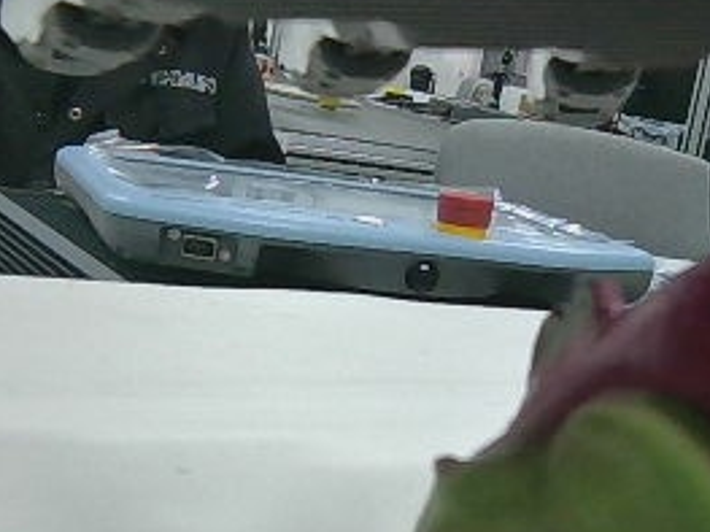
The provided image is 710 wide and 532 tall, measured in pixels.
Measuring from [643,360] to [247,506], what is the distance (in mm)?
177

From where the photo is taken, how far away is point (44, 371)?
0.347m

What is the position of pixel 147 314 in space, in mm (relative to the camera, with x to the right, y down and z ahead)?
(-70, 17, 431)

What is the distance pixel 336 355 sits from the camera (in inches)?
16.54

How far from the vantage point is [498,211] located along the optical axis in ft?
2.519

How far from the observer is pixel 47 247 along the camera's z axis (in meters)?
0.632

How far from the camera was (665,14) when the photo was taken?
0.311 ft

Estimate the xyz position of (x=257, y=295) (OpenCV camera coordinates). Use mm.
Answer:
(-37, 12, 489)

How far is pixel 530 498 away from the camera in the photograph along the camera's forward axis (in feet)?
0.372

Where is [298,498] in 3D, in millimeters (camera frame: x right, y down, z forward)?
(-13, 53, 286)

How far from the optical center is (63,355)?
36.7 cm

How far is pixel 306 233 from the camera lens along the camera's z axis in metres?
0.585

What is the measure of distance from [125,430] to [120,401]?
0.024 meters

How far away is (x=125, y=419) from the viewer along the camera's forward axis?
32.0 centimetres
